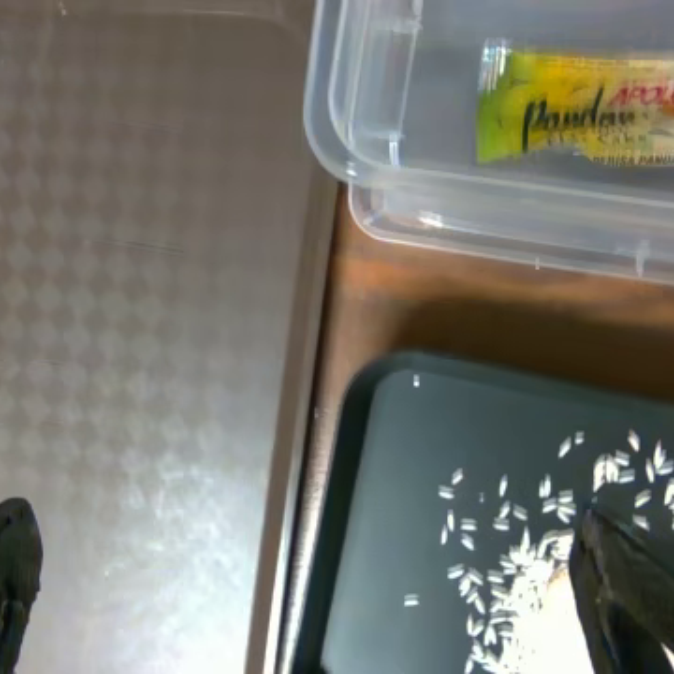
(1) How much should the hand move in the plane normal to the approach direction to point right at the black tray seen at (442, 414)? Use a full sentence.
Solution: Aligning the claw with the black tray seen at (442, 414) in the end effector's frame takes 6.0 cm right and 6.7 cm down.
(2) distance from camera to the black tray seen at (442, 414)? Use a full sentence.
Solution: From the lens, the black tray is about 25.7 cm away.
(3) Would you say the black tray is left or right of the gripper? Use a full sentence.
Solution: To grasp the black tray, the jaws have to slide right.
